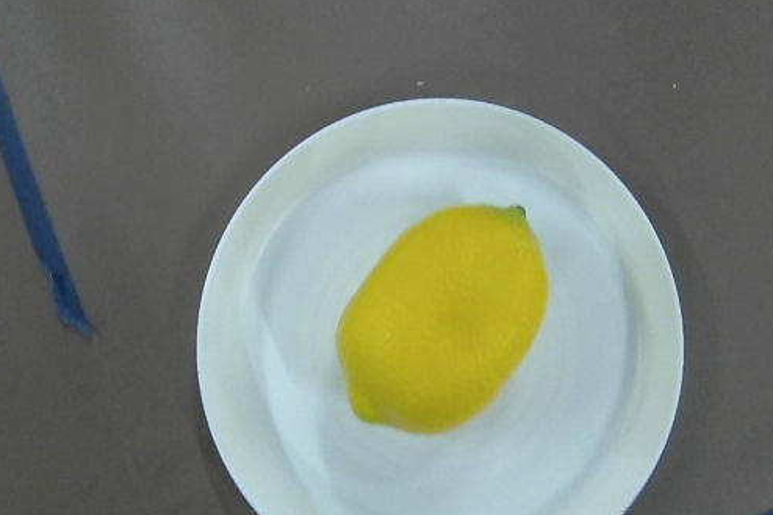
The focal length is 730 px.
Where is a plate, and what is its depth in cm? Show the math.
Location: (476, 509)
Opposite edges: (197, 348), (681, 348)
Size in the image = 681 − 197 = 484 px
Real size ≈ 19.3 cm
Distance from the camera = focal length × real size / size in the image = 730 × 19.3 / 484 = 29.1 cm
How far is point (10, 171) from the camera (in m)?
0.29
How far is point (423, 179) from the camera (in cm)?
29.7
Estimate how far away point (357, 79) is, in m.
0.30
